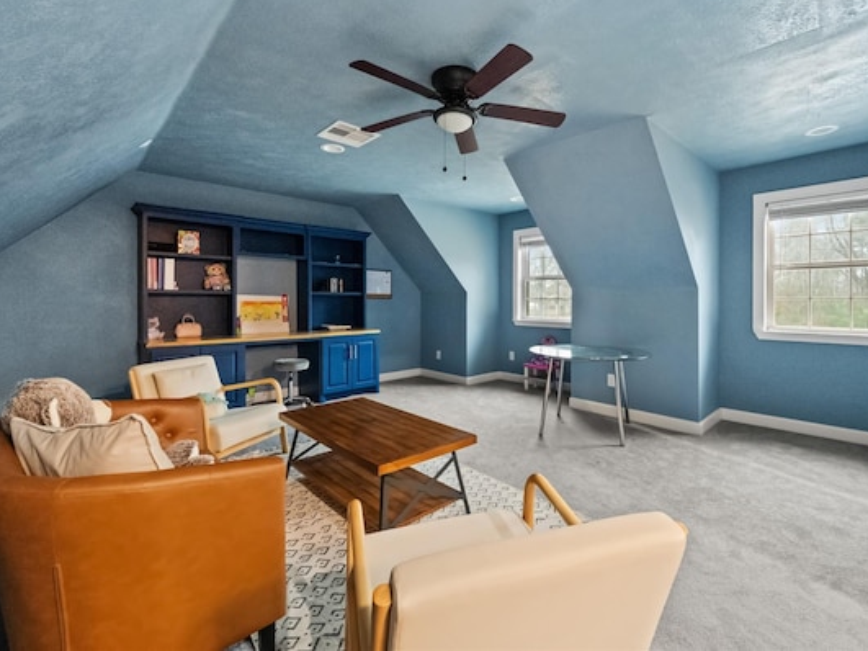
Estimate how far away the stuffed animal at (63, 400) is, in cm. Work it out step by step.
Edges: (0, 417), (110, 409)
Real span: about 40.1 cm
Apparent span = sqrt((110 - 0)^2 + (417 - 409)^2) = 110 px
Focal length: about 420 px
Depth = focal length * real span / apparent span = 420 * 40.1 / 110 = 153.1 cm
